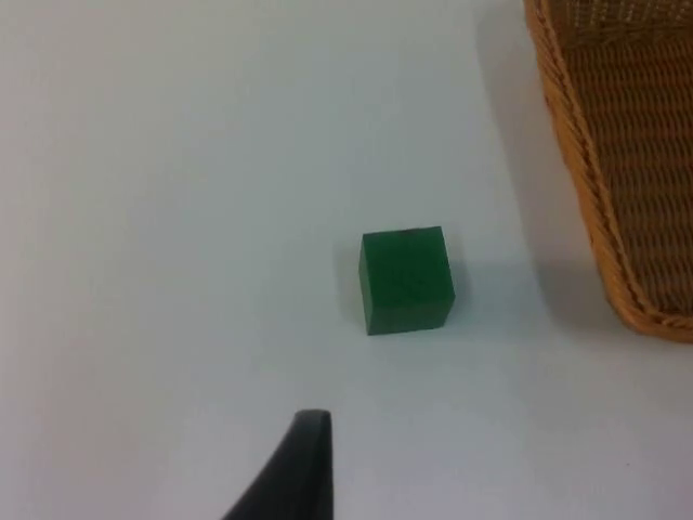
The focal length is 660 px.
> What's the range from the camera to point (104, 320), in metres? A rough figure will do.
About 0.42 m from the camera.
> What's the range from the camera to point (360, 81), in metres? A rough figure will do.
About 0.51 m from the camera.
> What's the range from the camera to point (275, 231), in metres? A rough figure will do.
About 0.45 m from the camera.
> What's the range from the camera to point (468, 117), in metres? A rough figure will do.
About 0.50 m from the camera.
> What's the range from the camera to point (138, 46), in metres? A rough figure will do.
About 0.51 m from the camera.
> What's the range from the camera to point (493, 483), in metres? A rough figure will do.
About 0.38 m from the camera.
